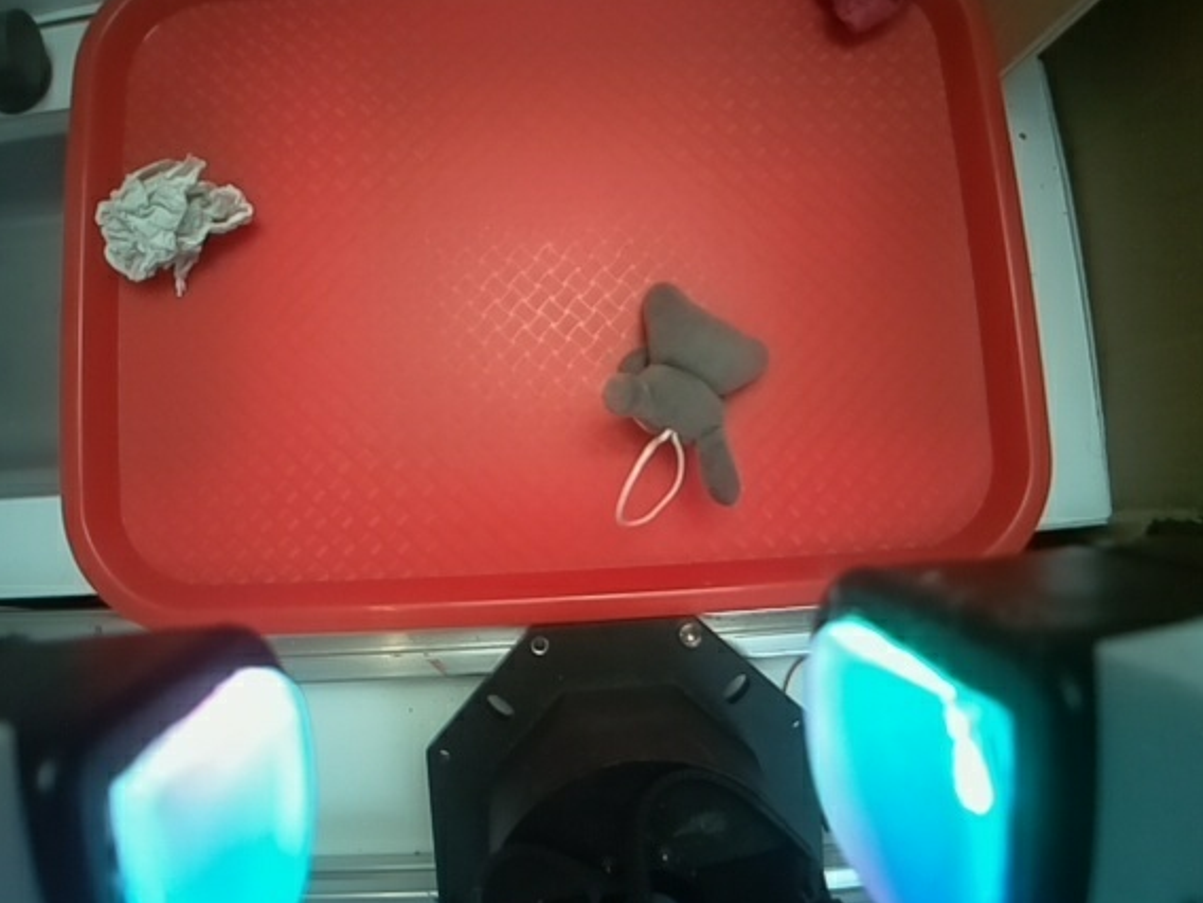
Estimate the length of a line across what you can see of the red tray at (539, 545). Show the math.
Actual size ≈ 42.3 cm
Edge pixels: (63, 297), (1024, 248)
Size in pixels = √((1024 - 63)² + (297 - 248)²) = 962 px
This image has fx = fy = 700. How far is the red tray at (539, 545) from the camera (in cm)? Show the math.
Distance from the camera = focal length · actual size / size in pixels = 700 · 42.3 / 962 = 30.8 cm
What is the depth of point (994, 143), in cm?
30.2
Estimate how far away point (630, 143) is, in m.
0.311
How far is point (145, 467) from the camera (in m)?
0.297
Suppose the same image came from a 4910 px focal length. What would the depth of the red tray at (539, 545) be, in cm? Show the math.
Distance from the camera = focal length · actual size / size in pixels = 4910 · 42.3 / 962 = 215.9 cm
